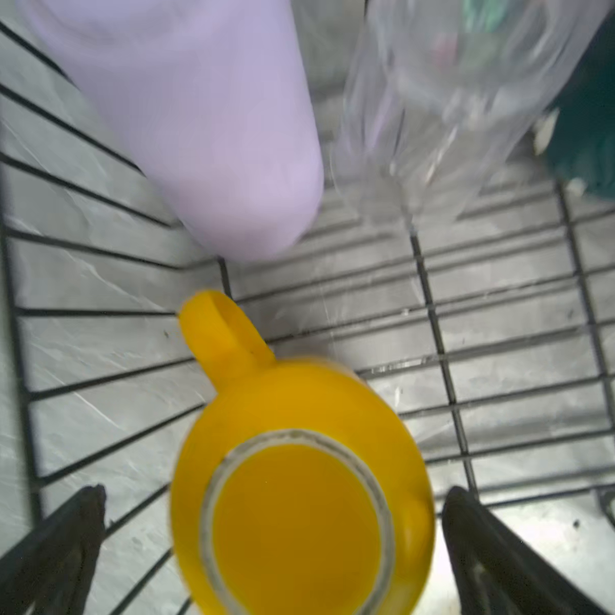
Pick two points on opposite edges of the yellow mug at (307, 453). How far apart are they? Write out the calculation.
Physical span ≈ 6.9 cm
Edge pixels: (180, 453), (419, 453)
Apparent span = 419 − 180 = 239 px
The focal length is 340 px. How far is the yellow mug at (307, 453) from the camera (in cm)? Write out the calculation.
Distance from the camera = focal length × physical span ÷ apparent span = 340 × 6.9 ÷ 239 = 9.8 cm
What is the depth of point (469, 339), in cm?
20.4
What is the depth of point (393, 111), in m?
0.117
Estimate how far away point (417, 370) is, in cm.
20.6
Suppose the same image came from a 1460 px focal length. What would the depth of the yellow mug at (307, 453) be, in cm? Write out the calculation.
Distance from the camera = focal length × physical span ÷ apparent span = 1460 × 6.9 ÷ 239 = 42.2 cm
